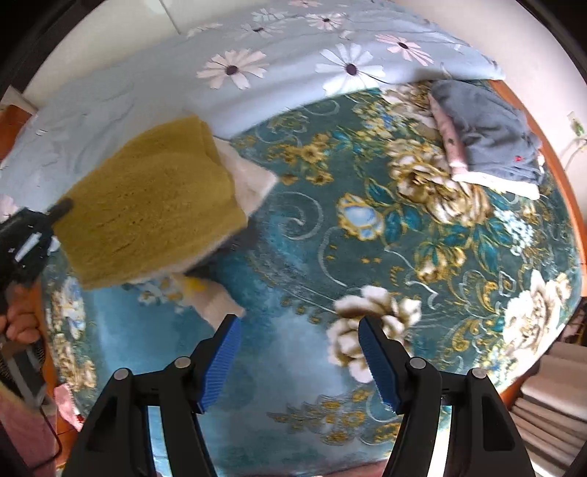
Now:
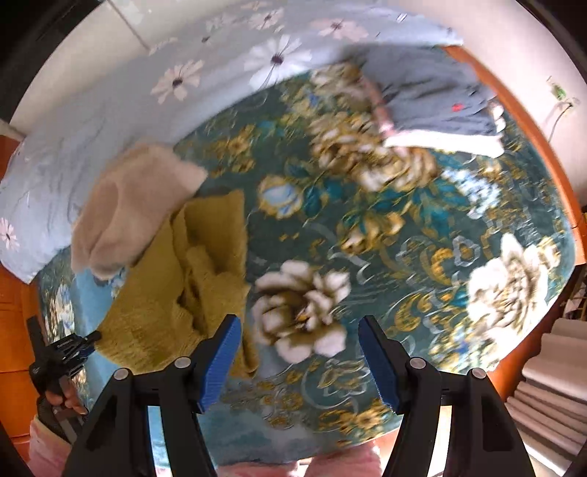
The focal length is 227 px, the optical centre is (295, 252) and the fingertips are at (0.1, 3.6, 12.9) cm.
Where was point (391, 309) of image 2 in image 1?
[450, 332]
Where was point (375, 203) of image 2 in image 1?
[446, 236]
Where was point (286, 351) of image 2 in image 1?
[358, 372]
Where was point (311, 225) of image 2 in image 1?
[391, 250]
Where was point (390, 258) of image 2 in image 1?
[455, 287]
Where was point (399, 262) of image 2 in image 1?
[461, 291]
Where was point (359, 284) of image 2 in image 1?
[429, 310]
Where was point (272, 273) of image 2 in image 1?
[352, 296]
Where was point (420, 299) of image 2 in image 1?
[472, 324]
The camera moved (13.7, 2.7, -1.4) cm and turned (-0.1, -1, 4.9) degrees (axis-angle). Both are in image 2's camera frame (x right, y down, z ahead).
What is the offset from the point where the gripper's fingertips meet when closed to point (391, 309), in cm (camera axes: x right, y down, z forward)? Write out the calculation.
Match in image 1: (450, 332)
Lens distortion: too large to triangulate
Estimated depth: about 31.0 cm
Right of the camera: about 14.4 cm
Down from the camera: about 8.5 cm
From the fingertips = (right, down, depth) - fingertips = (14.4, 8.5, 31.0) - (0.1, 3.6, 12.9) = (14.3, 4.9, 18.1) cm
Is that point where the fingertips would close? no
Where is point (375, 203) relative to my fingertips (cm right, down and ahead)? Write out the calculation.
Match in image 1: (446, 236)
Lens distortion: too large to triangulate
Estimated depth: about 33.8 cm
Right of the camera: about 12.7 cm
Down from the camera: about -7.8 cm
From the fingertips = (right, down, depth) - fingertips = (12.7, -7.8, 33.8) - (0.1, 3.6, 12.9) = (12.6, -11.4, 20.9) cm
Is that point where the fingertips would close? no
